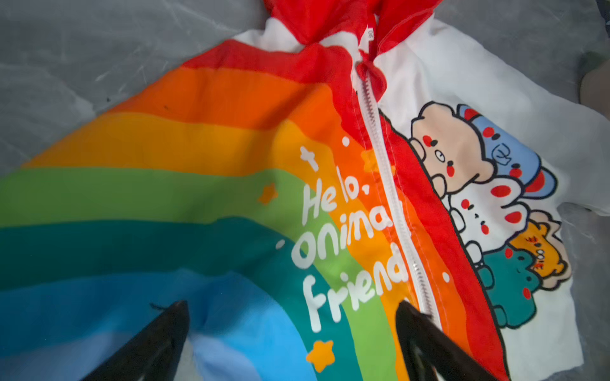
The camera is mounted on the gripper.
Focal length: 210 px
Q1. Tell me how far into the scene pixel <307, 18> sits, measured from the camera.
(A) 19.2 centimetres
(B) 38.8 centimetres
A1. A

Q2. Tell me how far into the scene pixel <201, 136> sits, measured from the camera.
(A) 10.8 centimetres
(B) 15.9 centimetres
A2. B

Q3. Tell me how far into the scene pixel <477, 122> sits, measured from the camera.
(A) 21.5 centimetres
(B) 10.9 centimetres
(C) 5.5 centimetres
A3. A

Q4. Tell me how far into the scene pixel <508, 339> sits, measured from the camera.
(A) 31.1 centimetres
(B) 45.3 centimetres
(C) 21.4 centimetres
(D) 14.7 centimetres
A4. C

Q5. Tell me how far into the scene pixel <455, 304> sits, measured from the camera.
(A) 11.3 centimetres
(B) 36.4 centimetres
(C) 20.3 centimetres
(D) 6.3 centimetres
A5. C

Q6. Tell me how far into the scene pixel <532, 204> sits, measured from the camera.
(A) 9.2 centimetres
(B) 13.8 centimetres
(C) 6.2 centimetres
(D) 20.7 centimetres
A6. D

